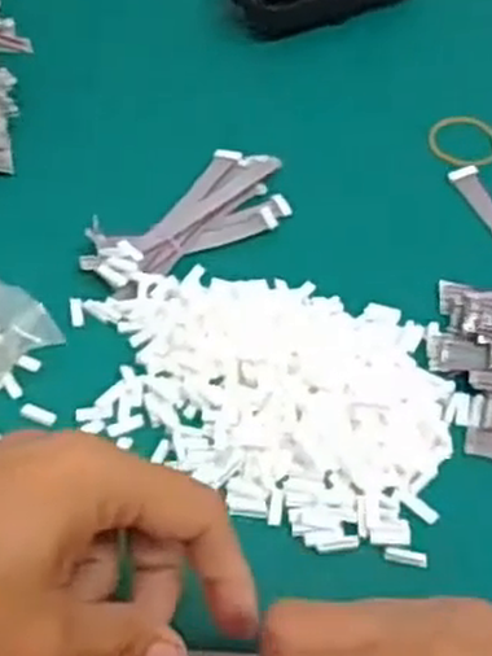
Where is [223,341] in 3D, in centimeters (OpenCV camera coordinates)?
(-0.9, 0.5, 37.3)

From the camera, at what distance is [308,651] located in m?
0.25

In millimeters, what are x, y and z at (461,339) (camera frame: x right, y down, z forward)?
(85, 4, 377)

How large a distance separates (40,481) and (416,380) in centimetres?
17.6

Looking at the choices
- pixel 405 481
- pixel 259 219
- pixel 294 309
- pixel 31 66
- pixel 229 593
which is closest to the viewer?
pixel 229 593

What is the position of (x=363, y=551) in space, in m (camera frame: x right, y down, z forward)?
(0.040, 0.076, 0.337)

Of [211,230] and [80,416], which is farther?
[211,230]

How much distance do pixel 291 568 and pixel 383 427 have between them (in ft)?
0.20

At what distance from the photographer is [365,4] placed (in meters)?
0.52

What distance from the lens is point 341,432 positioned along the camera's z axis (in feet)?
1.16

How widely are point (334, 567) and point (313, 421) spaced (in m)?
0.05

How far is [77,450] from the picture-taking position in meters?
0.25

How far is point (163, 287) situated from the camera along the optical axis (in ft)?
1.32

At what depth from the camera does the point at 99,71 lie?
524 millimetres

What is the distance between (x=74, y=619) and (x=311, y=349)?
15.4cm

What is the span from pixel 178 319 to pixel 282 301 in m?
0.04

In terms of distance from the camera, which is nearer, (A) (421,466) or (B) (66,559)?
(B) (66,559)

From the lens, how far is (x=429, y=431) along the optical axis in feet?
1.16

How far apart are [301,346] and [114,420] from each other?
0.253 ft

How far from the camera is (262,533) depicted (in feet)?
1.12

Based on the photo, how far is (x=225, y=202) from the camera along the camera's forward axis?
16.90 inches

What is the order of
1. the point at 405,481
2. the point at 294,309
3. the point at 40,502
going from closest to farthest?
the point at 40,502, the point at 405,481, the point at 294,309
